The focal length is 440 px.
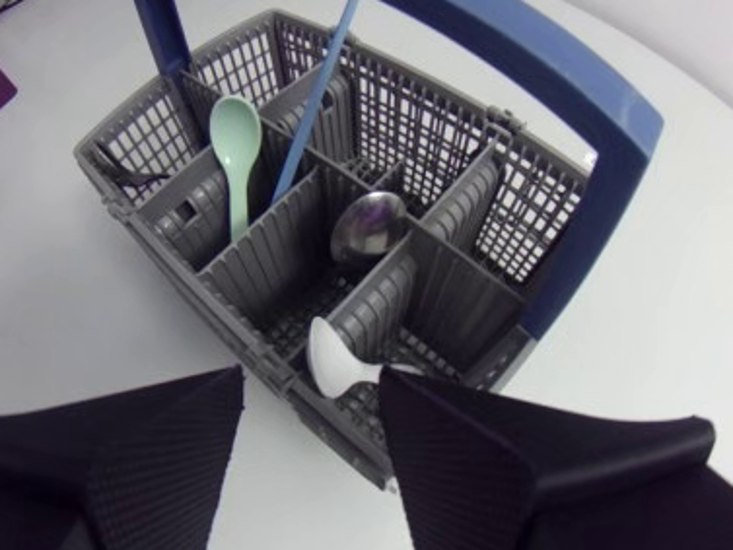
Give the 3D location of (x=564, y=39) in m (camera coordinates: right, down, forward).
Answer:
(0.042, -0.047, 0.074)

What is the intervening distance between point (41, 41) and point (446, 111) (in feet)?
1.98

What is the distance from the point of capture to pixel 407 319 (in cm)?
22.5

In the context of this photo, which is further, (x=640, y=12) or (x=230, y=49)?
(x=640, y=12)

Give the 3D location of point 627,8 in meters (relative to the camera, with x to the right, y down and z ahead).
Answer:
(0.344, -0.329, 0.415)

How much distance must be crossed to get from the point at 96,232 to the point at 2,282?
103mm

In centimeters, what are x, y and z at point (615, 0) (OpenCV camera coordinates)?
(33.0, -34.0, 41.8)

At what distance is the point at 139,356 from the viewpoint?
25.9cm

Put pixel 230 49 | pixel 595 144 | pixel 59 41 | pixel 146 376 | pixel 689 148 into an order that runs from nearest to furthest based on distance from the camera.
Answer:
1. pixel 595 144
2. pixel 230 49
3. pixel 146 376
4. pixel 689 148
5. pixel 59 41

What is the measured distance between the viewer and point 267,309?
236mm

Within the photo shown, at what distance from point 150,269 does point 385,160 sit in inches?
7.07

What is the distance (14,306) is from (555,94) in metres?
0.38

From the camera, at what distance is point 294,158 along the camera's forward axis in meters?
0.18

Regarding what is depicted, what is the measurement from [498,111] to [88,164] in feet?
0.65

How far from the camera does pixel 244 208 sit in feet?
0.68

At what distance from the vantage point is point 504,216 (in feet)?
0.75

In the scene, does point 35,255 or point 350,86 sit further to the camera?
point 35,255

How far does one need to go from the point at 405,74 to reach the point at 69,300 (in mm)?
278

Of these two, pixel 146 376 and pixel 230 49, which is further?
pixel 146 376

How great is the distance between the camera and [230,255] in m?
0.17

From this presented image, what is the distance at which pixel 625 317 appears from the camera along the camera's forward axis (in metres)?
0.27

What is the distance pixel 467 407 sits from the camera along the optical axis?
0.08 metres

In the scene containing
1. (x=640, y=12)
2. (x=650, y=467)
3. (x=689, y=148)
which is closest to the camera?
(x=650, y=467)
